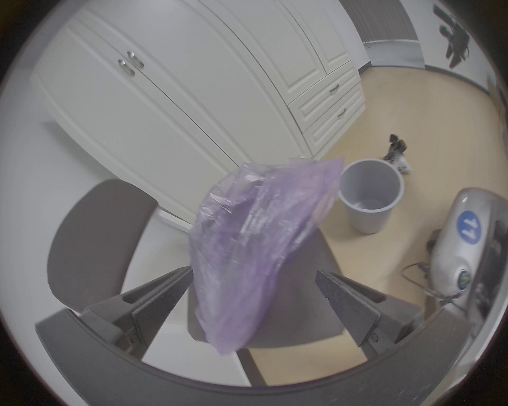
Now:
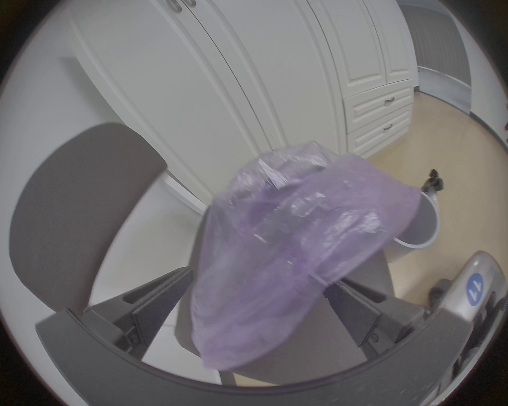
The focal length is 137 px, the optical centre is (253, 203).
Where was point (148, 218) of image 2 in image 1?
[152, 251]
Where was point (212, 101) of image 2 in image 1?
[180, 144]
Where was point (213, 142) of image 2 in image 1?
[189, 175]
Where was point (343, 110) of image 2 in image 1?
[291, 114]
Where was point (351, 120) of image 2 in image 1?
[301, 120]
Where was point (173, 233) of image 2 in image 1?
[176, 259]
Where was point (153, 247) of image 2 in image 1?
[161, 273]
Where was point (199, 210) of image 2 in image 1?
[189, 231]
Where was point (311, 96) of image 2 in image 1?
[257, 114]
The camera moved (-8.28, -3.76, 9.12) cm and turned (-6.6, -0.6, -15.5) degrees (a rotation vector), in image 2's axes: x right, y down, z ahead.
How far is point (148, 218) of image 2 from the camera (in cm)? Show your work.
Same point in image 1: (152, 251)
Lens distortion: too large to triangulate
Estimated depth ≈ 51.4 cm
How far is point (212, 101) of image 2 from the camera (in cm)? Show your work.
Same point in image 1: (180, 144)
Lens distortion: too large to triangulate
Estimated depth ≈ 38.0 cm
